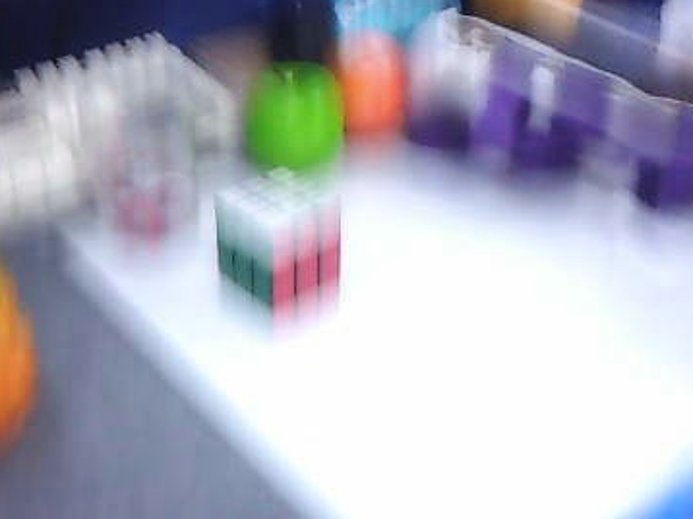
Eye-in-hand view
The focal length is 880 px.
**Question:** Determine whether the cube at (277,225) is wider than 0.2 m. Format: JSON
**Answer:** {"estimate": false}

